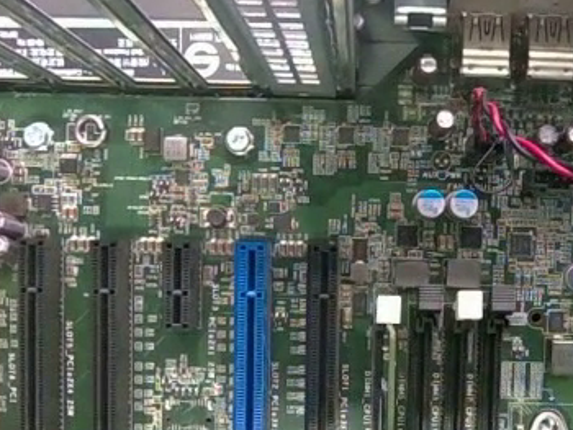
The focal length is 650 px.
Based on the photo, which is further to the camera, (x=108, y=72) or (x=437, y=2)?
(x=108, y=72)

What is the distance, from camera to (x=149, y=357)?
7.66 inches

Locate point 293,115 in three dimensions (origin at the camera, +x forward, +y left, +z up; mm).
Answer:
(194, -3, 29)

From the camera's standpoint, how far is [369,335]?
187mm

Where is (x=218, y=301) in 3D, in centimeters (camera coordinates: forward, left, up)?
(19.3, 2.0, -2.6)

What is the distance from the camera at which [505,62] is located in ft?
0.564

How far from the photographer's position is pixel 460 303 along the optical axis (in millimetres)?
166

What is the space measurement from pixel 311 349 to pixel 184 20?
96mm

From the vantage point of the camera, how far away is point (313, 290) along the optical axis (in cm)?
18.5

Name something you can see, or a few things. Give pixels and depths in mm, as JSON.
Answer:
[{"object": "green motherboard", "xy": [182, 172], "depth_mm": 196}]

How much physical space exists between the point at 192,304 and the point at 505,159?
10.0 centimetres

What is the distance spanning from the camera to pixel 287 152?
0.634 feet

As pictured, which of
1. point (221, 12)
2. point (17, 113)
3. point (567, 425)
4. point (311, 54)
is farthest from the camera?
point (17, 113)

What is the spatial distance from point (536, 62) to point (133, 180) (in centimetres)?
11.9

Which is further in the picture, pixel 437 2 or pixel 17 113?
pixel 17 113

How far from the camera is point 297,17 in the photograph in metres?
0.129

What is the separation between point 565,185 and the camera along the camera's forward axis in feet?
0.572

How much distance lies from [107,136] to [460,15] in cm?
10.6
